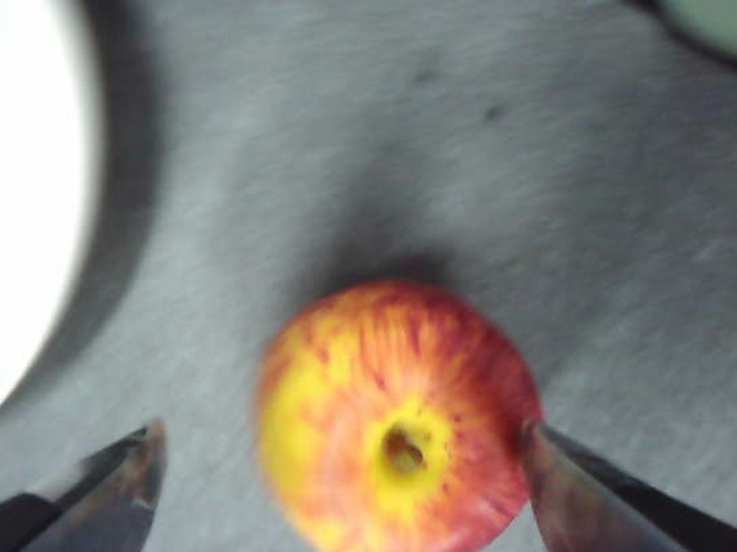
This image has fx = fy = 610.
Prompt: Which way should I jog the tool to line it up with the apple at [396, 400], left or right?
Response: right

